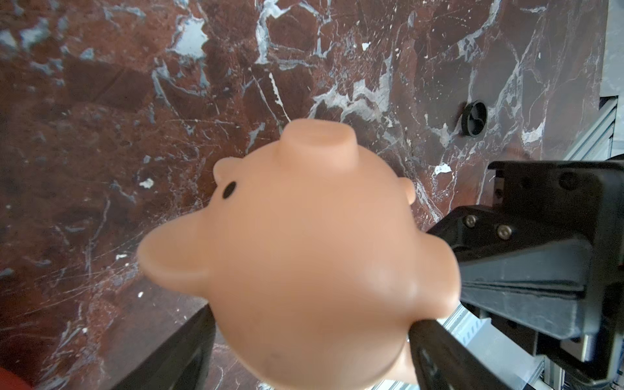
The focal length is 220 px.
Query: does the surface at <119, 115> exceed 10 inches in distance from the camera
True or false?
Result: false
Query: How far back from the lens is the surface at <386, 375> (inches)? Round it. Reply in plain English.
Result: Estimated at 3 inches.
Query: I'd like the distance from the camera to the surface at <456, 68>. (Unit: inches) Round it. Reply in plain English.
Result: The depth is 8 inches.
Query: How far back from the lens is the surface at <288, 133> (inches)? Round it. Reply in plain English.
Result: Somewhere near 3 inches.
Query: Say the depth of the surface at <101, 101>. (Unit: inches) Round it. Reply in plain English.
Result: Approximately 4 inches.
Query: How far would I have to move to get from the surface at <264, 377> to the surface at <288, 133> in a straight line (inches)? Round it. Reply in plain English.
Result: Roughly 3 inches.
Query: distance from camera to the surface at <264, 377> (inches)? Round it. Reply in plain English.
Result: About 3 inches from the camera.
